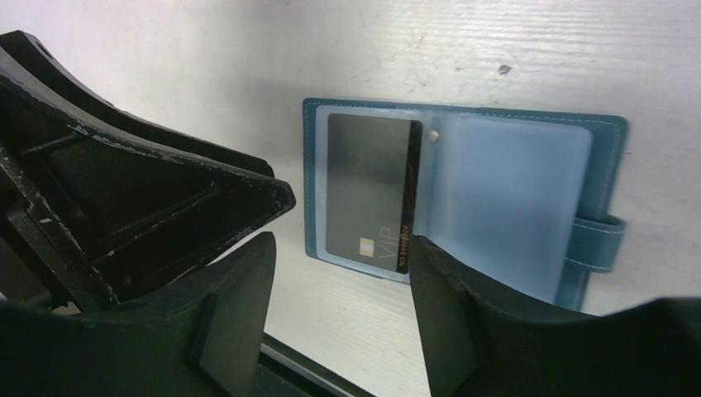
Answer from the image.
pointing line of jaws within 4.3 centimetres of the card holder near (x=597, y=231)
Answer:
No.
